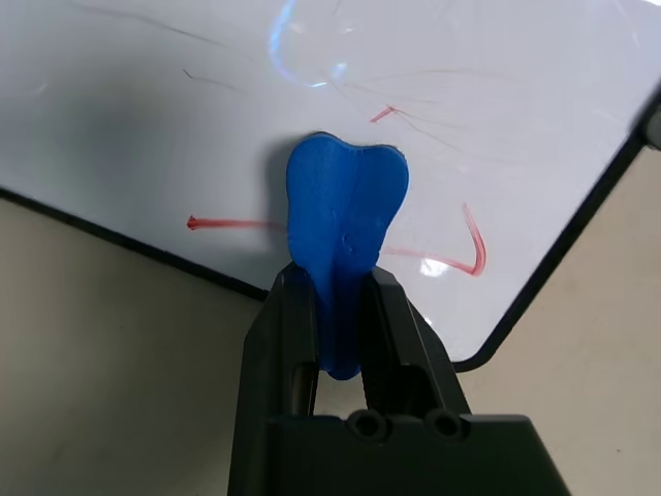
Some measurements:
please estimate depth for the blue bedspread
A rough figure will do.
I can't answer that: there isn't a blue bedspread in the photo.
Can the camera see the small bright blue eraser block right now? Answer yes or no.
yes
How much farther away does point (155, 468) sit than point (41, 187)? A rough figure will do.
Around 1 inch, I think.
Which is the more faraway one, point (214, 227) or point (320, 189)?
Point (214, 227).
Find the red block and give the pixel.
I can't spot any red block.
